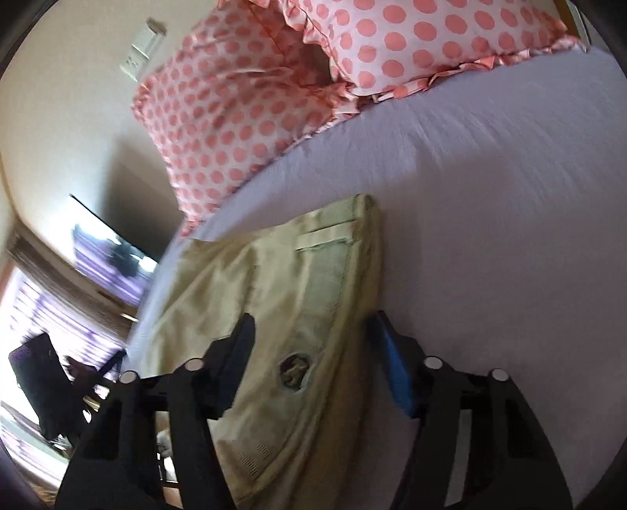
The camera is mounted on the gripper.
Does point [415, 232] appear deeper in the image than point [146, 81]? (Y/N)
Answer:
N.
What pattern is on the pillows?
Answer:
Dots
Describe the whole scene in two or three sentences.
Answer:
A tan piece of clothing with a button lies on a bed with a plain purplish-grey sheet, and black gripper fingers are on either side of it. Two pink pillows with frilled edges rest at the far end of the bed. In the background there is a pale wall, a dark screen and a bright window.
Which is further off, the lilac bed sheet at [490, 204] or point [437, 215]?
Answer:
Point [437, 215].
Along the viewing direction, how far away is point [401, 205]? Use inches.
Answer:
6.5 inches.
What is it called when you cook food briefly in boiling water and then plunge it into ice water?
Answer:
Blanching
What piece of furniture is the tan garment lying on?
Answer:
Bed
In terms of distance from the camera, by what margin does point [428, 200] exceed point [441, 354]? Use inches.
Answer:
2.0 inches.
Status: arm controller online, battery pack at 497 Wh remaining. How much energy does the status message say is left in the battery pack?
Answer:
497 Wh
